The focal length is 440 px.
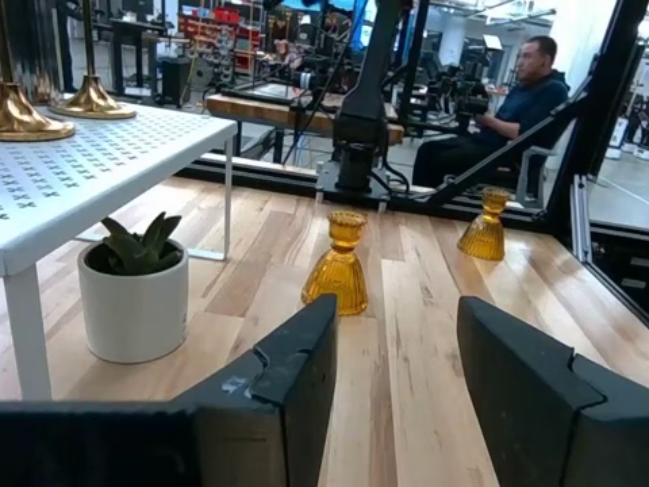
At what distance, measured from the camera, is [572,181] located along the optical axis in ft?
2.459

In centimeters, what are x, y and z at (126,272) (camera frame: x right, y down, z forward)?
(-14.5, 2.2, 33.7)

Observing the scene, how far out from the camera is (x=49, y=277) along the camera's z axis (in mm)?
442

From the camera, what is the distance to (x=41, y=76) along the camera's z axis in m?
0.394

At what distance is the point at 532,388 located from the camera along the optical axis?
0.219 feet

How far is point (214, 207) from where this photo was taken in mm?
680

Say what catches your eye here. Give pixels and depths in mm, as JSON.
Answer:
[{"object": "potted plant", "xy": [134, 287], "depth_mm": 324}]

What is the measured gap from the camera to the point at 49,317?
383mm

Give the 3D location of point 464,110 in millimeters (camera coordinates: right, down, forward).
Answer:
(716, -678, 2177)

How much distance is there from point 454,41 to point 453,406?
363.7 centimetres

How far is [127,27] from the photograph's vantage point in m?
3.134

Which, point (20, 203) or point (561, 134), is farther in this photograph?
point (561, 134)

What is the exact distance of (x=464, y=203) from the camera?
807 mm

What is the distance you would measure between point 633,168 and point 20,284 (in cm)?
397.1

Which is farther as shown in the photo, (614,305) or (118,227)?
(614,305)

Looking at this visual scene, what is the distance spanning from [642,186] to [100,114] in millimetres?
3716

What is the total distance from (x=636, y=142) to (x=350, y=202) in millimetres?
3546

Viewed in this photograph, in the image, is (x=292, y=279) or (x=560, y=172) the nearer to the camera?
(x=292, y=279)
